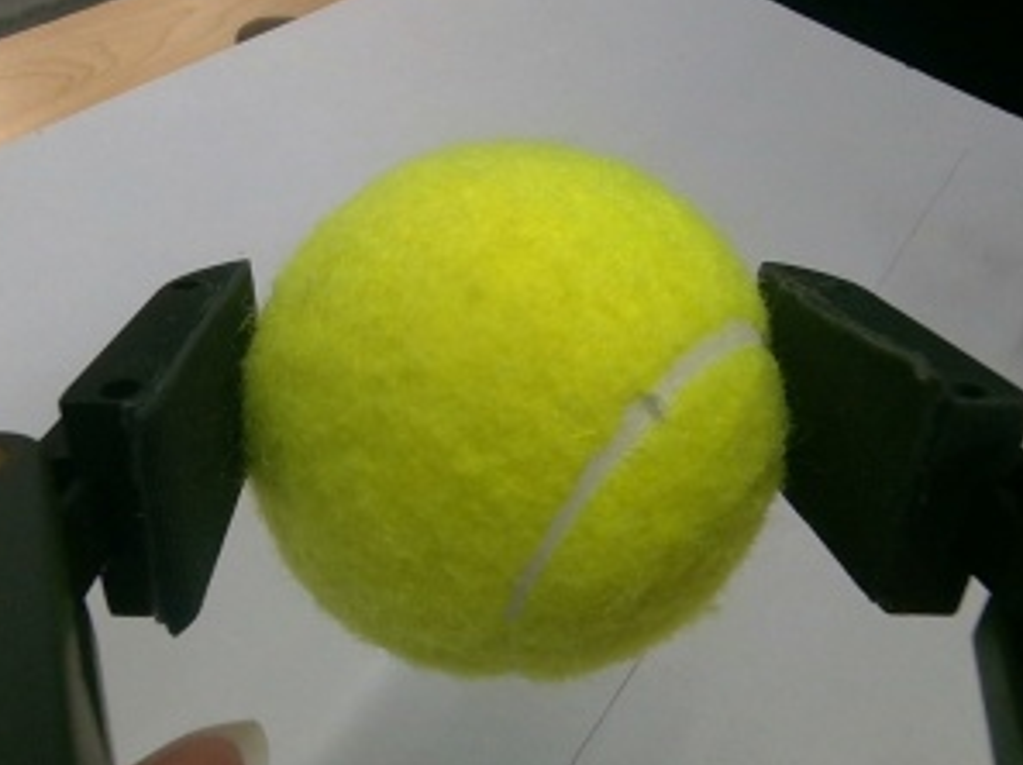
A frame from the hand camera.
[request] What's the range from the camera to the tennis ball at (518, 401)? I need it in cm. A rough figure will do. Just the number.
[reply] 8
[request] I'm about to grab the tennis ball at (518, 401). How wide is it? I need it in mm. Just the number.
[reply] 67
